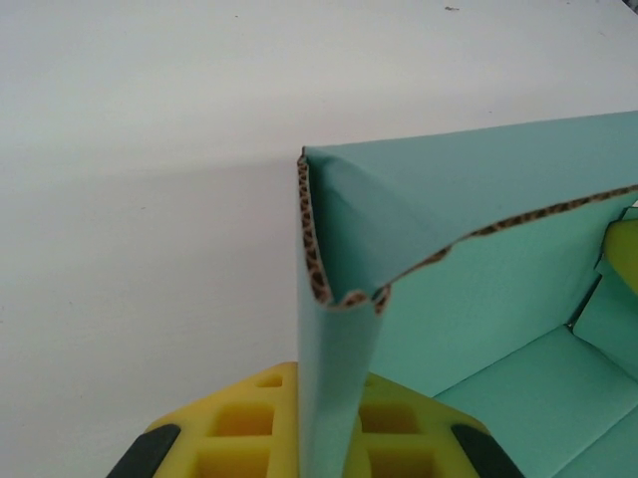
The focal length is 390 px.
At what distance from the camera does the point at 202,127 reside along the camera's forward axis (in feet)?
1.021

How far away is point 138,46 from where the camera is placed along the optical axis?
34.4cm

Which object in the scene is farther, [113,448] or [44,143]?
[44,143]

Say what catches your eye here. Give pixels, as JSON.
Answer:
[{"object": "paper box", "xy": [478, 229]}]

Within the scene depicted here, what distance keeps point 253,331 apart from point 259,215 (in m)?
0.084

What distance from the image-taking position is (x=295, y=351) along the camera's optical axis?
0.239m

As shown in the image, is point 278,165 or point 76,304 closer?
point 76,304

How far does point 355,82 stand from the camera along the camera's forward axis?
37.0 cm

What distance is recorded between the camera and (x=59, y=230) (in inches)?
9.85

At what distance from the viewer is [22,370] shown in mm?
209

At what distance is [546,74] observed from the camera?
43.2 cm

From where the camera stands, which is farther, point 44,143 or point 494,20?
point 494,20

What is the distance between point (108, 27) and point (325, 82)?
202mm

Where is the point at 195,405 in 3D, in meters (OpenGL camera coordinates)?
(-0.022, -0.030, -0.071)

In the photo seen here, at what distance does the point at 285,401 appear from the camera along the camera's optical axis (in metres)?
0.072

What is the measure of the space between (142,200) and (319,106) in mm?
171

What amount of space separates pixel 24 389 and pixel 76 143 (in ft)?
0.560

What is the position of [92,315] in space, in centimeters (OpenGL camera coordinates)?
(-13.2, -4.5, -22.9)
